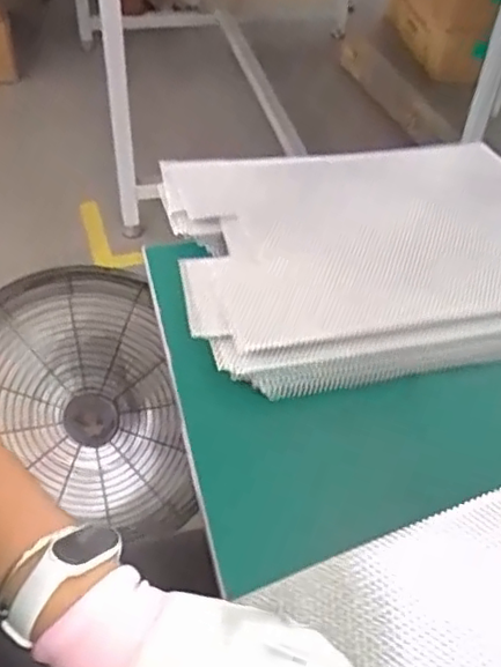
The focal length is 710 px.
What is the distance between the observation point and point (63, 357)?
1.08 m

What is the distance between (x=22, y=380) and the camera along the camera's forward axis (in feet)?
3.50

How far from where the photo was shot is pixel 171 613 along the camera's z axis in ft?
1.23

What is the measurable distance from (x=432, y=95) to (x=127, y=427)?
1.76 meters

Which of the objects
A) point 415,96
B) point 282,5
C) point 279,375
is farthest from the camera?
point 282,5

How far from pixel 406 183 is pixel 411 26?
6.748ft

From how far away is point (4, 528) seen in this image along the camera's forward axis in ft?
1.24

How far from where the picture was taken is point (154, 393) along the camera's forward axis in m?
1.10

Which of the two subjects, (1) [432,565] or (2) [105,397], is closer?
(1) [432,565]

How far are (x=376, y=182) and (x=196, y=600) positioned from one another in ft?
1.51

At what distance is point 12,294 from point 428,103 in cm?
173.4

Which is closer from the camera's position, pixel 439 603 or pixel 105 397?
pixel 439 603

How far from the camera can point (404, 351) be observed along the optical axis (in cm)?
55.2

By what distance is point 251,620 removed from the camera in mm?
377

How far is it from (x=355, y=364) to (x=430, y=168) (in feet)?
0.93

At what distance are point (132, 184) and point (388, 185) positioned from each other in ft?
3.78

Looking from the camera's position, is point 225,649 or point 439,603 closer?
point 225,649

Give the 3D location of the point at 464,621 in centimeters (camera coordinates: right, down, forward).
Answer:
(12.8, 17.2, 40.5)

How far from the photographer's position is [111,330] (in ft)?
3.60

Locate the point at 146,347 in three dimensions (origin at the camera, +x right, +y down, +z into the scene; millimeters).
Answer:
(-158, 23, 1103)

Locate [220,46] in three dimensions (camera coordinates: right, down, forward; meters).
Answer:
(-0.095, -0.926, 2.479)

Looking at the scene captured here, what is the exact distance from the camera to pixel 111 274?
113.6 centimetres

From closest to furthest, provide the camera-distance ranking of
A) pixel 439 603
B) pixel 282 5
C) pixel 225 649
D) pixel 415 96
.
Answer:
pixel 225 649
pixel 439 603
pixel 415 96
pixel 282 5
